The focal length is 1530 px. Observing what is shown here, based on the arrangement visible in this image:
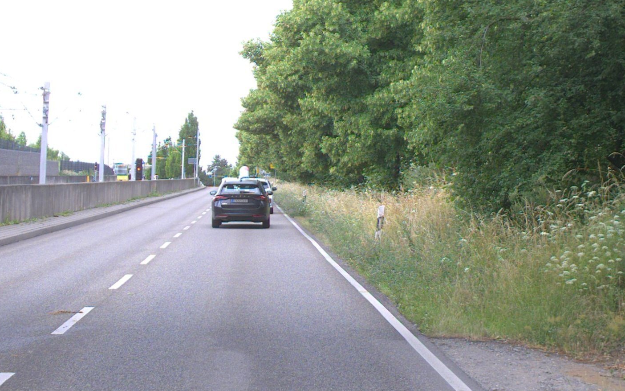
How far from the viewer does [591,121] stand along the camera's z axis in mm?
20724

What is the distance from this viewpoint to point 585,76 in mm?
22365

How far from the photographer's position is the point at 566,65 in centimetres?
2134

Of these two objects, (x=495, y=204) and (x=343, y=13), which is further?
(x=343, y=13)

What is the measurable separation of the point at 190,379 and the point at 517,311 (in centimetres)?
561

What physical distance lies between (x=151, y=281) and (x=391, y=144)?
18.0m

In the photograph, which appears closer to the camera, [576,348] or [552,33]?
[576,348]

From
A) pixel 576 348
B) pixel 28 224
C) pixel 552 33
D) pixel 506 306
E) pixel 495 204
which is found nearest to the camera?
pixel 576 348

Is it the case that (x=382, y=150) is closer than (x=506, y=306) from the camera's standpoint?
No

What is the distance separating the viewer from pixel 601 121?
20.8 meters

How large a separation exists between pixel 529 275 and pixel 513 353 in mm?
2938

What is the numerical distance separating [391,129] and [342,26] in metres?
3.00

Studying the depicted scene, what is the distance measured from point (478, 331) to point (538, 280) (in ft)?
5.65

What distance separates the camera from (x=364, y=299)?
1950 centimetres

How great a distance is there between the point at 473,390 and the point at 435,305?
719cm

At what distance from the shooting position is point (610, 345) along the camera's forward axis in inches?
573

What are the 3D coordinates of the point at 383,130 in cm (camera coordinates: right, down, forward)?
(180, -164, 3897)

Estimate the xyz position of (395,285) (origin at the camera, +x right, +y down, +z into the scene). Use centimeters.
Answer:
(112, 120, 2047)

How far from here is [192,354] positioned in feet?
43.6

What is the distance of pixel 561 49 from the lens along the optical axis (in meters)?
20.0

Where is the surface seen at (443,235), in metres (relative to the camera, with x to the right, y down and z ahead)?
(2.00, 0.61, 23.44)

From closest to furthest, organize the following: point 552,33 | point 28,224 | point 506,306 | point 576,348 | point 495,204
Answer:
1. point 576,348
2. point 506,306
3. point 552,33
4. point 495,204
5. point 28,224

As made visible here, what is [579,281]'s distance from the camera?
1582 cm
